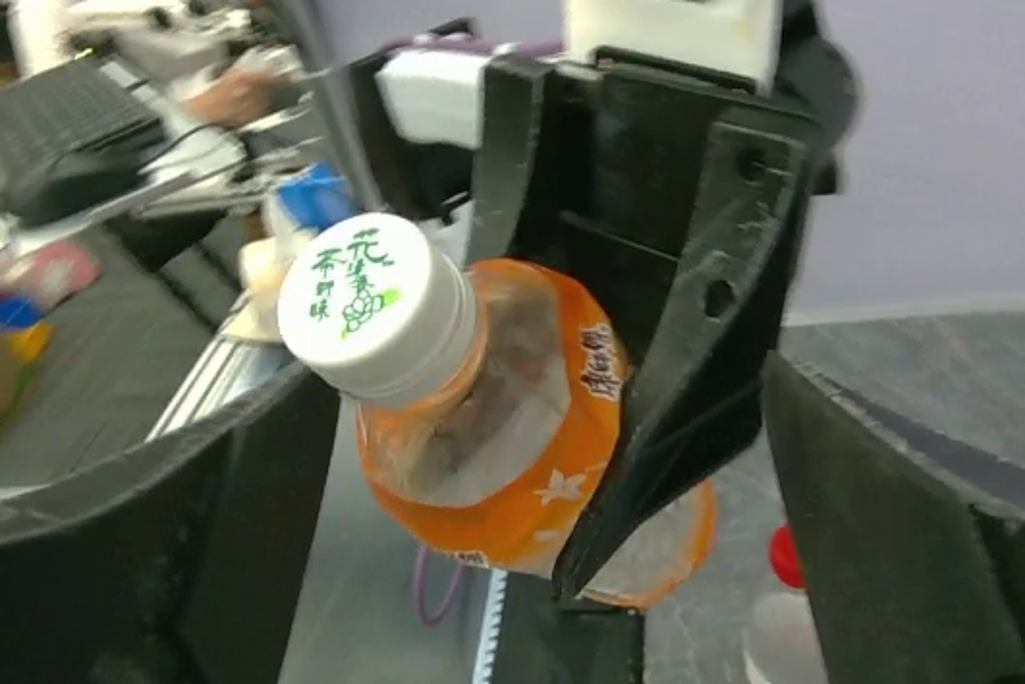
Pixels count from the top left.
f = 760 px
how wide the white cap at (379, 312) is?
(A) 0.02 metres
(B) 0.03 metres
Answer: B
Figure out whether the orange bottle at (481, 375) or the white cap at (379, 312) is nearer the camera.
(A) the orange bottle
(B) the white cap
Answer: B
